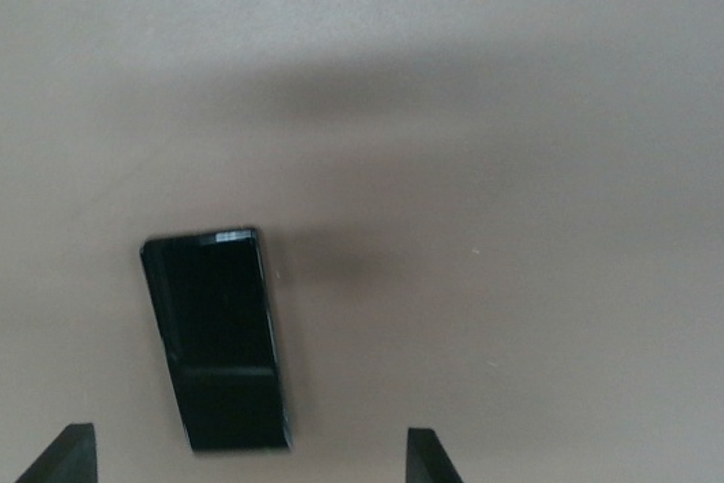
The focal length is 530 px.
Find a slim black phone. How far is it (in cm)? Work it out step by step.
Position in the image: (207, 280)
Endpoints: (165, 351), (273, 334)
Apparent span = sqrt((273 - 165)^2 + (351 - 334)^2) = 109 px
Actual span ≈ 7.1 cm
Distance = focal length * actual span / apparent span = 530 * 7.1 / 109 = 34.5 cm
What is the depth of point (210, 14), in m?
0.271
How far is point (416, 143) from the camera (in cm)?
29.0
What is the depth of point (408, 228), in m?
0.308
